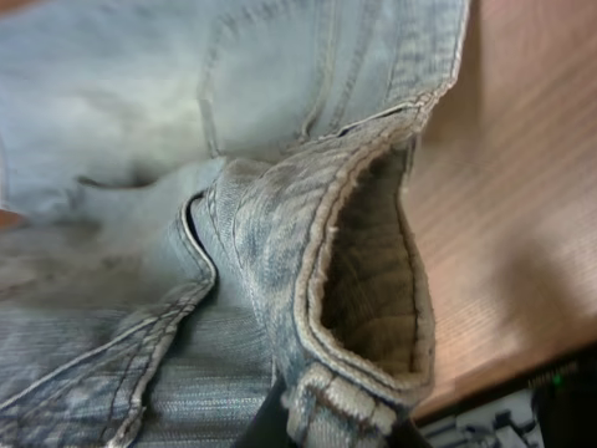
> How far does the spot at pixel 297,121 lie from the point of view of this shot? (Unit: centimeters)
34.1 cm
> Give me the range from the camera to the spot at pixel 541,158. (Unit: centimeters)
28.4 cm
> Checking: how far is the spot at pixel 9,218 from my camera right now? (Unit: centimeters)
51.1 cm
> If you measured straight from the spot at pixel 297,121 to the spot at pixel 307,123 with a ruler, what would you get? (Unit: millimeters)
11 mm
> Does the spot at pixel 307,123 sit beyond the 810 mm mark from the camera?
No
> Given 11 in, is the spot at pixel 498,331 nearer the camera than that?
No
